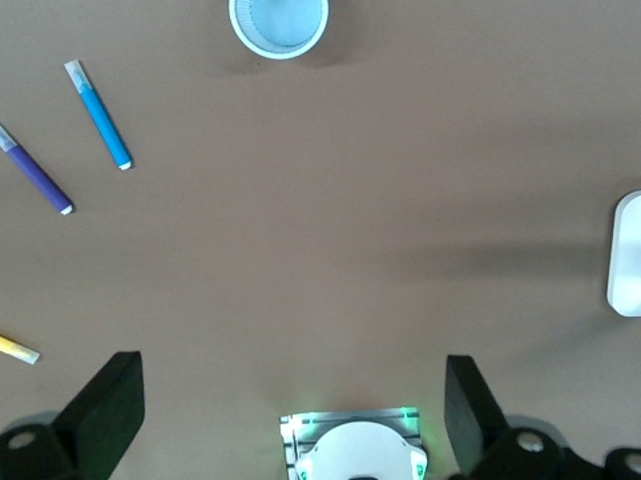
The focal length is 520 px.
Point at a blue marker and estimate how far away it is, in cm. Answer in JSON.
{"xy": [93, 104], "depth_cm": 58.3}
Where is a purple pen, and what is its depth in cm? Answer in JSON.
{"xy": [16, 152], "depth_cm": 59.9}
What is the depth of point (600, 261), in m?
0.648
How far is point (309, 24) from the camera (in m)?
0.556
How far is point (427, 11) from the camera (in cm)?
55.7
